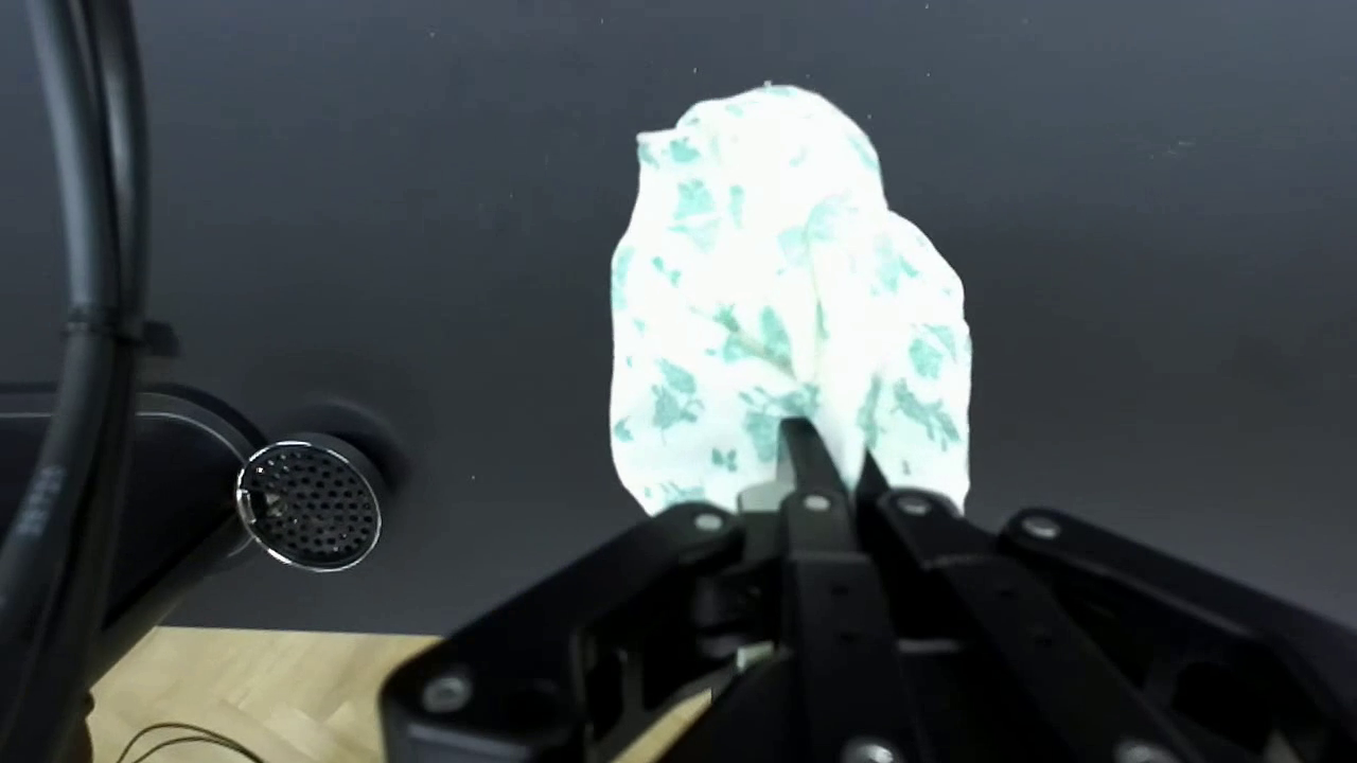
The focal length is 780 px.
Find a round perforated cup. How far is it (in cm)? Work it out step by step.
Position in the image: (309, 483)
Opposite edges: (237, 497), (380, 506)
Apparent size = sqrt((380 - 237)^2 + (506 - 497)^2) = 143 px
Actual size: about 9.0 cm
Distance from the camera = focal length * actual size / apparent size = 780 * 9.0 / 143 = 49.1 cm
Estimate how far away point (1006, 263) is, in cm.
43.2
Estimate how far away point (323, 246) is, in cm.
44.8
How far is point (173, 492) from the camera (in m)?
0.457
